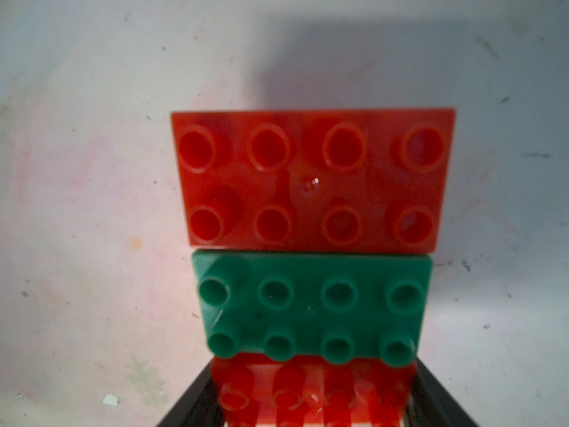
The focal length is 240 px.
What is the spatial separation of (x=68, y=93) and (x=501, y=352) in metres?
0.214

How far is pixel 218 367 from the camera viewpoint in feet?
0.230

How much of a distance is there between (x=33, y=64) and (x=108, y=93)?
0.028m

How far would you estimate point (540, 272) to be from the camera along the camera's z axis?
91 millimetres

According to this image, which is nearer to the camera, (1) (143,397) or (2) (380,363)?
(2) (380,363)

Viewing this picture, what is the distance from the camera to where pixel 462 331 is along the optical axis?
4.10 inches

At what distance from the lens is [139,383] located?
145 mm

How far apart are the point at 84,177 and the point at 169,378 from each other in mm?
107

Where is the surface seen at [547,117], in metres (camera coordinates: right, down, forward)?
(0.091, -0.031, 0.076)

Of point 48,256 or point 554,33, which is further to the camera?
point 48,256

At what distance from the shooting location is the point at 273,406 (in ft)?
0.240

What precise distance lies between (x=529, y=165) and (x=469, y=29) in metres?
0.050

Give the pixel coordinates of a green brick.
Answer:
(312, 306)

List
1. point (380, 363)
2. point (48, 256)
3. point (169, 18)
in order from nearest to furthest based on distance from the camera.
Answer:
point (380, 363) → point (169, 18) → point (48, 256)

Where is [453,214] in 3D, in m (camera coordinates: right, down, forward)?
(0.068, 0.000, 0.090)

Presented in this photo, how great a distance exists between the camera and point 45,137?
4.24 inches

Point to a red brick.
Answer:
(312, 395)

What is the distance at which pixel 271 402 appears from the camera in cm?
7.3

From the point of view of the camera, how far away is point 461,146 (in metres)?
0.083
